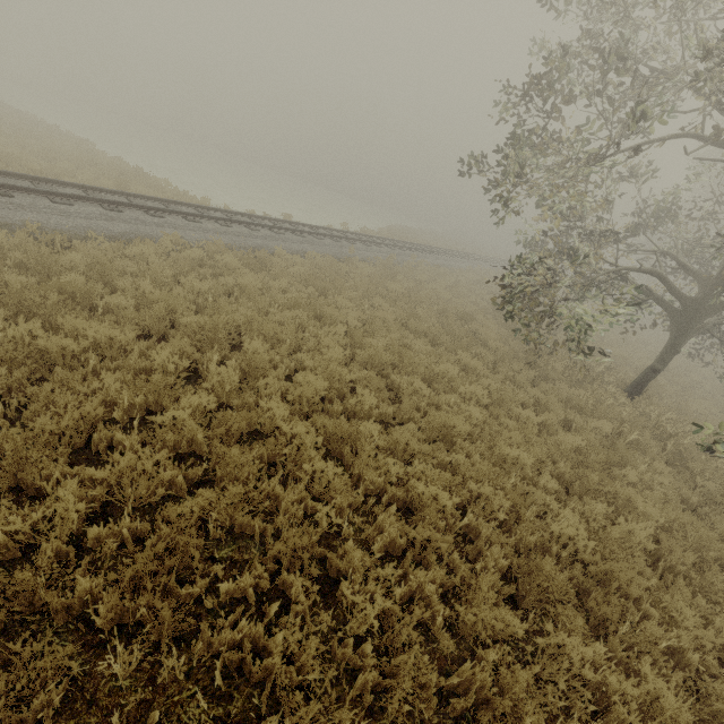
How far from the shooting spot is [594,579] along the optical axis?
4.66 m

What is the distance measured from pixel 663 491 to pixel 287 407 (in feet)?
25.2

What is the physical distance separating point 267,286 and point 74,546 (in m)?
8.01

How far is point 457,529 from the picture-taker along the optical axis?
5078 millimetres

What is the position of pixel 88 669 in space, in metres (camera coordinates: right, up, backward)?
(-2.07, -2.32, -2.74)

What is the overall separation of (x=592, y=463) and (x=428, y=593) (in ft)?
16.6

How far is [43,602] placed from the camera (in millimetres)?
2799

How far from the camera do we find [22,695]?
7.67ft

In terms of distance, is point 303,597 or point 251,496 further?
point 251,496

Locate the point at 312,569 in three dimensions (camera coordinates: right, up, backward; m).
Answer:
(-0.48, -2.02, -3.52)

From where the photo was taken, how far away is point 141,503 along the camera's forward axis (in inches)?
154

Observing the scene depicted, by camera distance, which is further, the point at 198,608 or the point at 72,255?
the point at 72,255

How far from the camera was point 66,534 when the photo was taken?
3398mm

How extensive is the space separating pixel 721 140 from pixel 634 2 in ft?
17.2

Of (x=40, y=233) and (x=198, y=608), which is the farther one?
(x=40, y=233)

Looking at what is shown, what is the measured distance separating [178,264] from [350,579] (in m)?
8.78

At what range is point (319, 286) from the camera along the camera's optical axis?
37.9ft

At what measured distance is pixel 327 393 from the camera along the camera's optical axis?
636 cm

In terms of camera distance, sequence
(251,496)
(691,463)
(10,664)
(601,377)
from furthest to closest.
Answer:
(601,377), (691,463), (251,496), (10,664)

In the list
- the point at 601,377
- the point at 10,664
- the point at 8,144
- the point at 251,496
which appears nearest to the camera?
the point at 10,664
